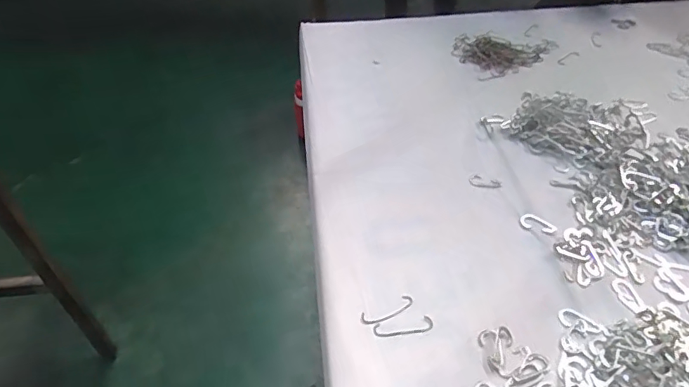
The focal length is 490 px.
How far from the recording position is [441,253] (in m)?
0.517

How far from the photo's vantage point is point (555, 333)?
442 millimetres

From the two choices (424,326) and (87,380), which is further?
(87,380)

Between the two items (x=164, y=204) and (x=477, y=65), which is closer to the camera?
(x=477, y=65)

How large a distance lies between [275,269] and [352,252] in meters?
1.003

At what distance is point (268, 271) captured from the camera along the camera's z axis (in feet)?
4.838

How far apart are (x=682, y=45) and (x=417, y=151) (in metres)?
0.541

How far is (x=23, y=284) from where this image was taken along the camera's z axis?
1063mm

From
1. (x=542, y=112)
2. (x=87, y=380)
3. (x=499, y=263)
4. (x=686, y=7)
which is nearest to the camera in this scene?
(x=499, y=263)

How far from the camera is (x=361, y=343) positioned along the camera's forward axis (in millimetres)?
437

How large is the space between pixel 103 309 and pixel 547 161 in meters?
1.319

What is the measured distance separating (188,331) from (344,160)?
0.939 metres

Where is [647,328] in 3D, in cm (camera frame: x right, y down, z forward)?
(26.8, 12.0, 43.8)

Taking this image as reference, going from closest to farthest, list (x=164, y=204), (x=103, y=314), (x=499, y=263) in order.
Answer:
(x=499, y=263) → (x=103, y=314) → (x=164, y=204)

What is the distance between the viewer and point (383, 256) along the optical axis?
51.3 centimetres

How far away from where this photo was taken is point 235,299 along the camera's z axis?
55.59 inches

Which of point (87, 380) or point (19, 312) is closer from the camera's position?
point (87, 380)

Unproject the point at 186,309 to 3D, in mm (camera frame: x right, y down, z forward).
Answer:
(-448, 329, 1403)

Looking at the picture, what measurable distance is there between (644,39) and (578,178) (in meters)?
0.425

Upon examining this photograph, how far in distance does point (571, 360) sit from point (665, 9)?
80.0cm

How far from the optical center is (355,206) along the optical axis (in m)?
0.559

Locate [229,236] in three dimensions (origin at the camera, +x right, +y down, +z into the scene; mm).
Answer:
(-377, 143, 1624)

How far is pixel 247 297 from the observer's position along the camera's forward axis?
1410mm
